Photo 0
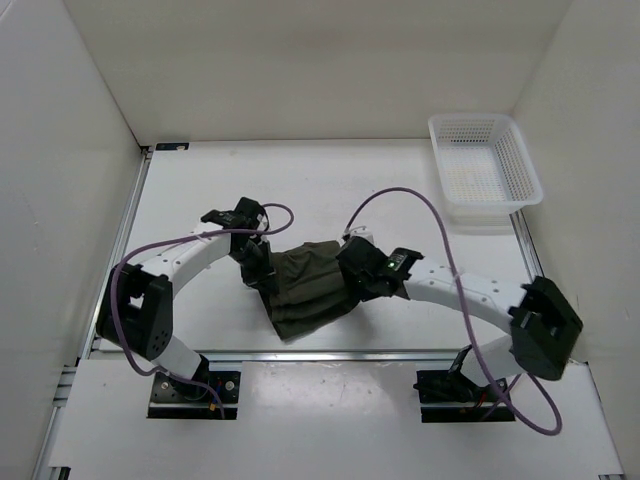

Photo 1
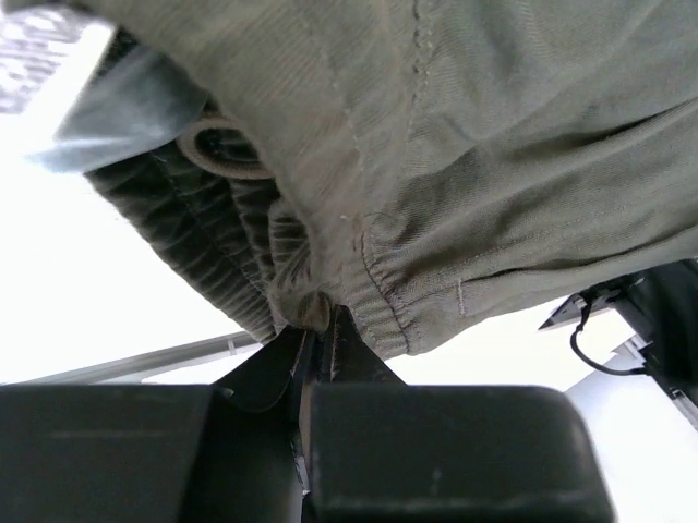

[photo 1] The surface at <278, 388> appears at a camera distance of 3 inches.
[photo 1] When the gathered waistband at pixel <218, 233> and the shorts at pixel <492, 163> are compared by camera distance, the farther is the shorts.
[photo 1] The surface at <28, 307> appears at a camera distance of 7 inches.
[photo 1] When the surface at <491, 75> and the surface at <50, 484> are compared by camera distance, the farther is the surface at <491, 75>.
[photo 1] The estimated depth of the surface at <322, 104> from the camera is 4 inches.
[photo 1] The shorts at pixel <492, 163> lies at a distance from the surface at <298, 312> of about 4 inches.
